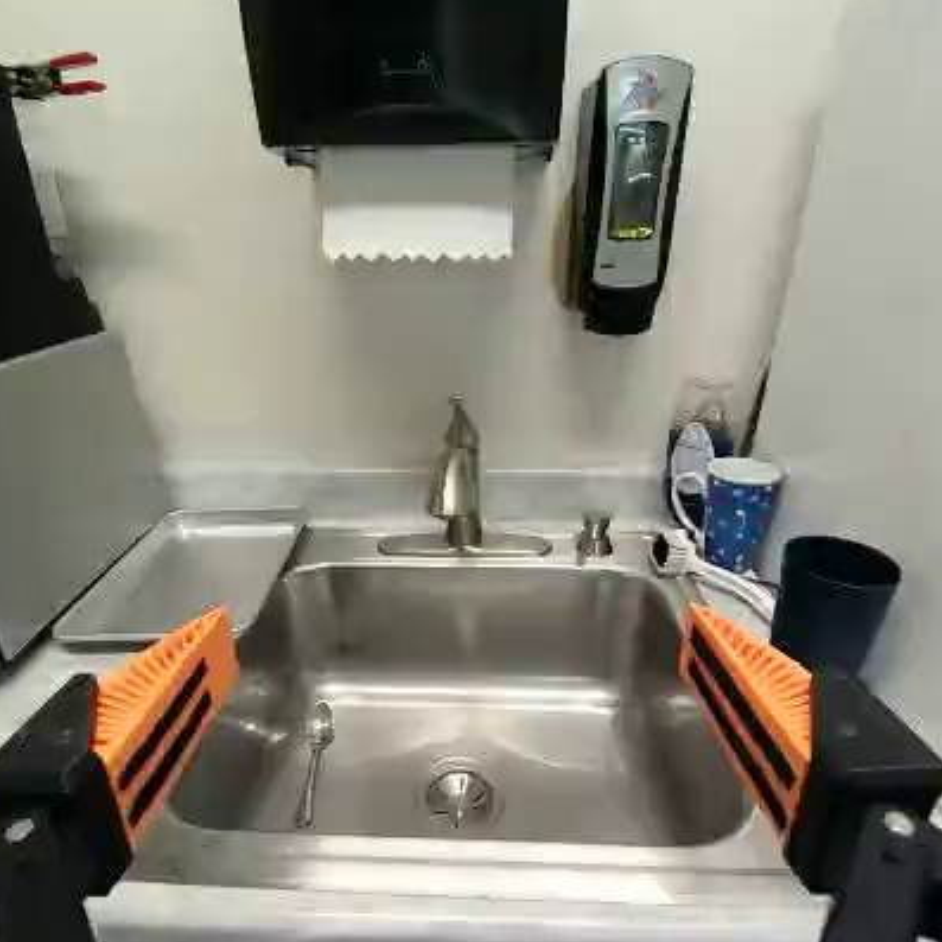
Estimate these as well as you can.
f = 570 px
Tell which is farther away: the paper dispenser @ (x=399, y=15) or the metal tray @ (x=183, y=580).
metal tray

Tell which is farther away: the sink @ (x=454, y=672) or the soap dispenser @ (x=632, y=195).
sink

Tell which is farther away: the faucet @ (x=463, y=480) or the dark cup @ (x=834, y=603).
faucet

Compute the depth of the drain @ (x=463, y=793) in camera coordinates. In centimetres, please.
73.6

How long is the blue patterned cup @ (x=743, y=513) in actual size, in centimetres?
15.4

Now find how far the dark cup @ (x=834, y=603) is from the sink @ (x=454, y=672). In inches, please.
20.8

